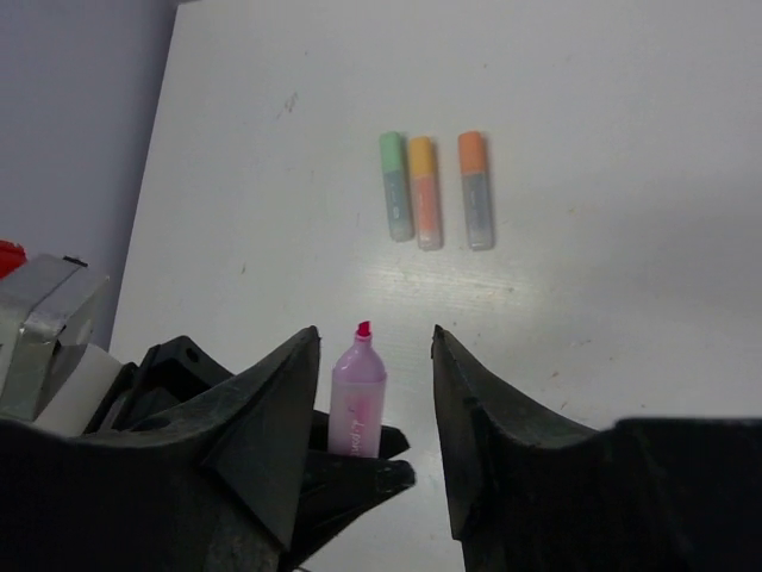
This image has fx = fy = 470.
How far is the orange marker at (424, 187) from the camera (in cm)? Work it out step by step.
Real size ≈ 11.8 cm
Edges: (419, 137), (431, 249)
Apparent size = √((431 − 419)² + (249 − 137)²) = 113 px
Distance from the camera = focal length × real size / apparent size = 470 × 11.8 / 113 = 49.1 cm
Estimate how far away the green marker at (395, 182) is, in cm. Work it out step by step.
Real size ≈ 11.8 cm
Edges: (390, 132), (402, 241)
Apparent size = √((402 − 390)² + (241 − 132)²) = 110 px
Distance from the camera = focal length × real size / apparent size = 470 × 11.8 / 110 = 50.4 cm
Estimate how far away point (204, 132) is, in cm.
64.0
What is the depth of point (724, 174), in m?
0.386
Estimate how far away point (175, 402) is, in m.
0.180
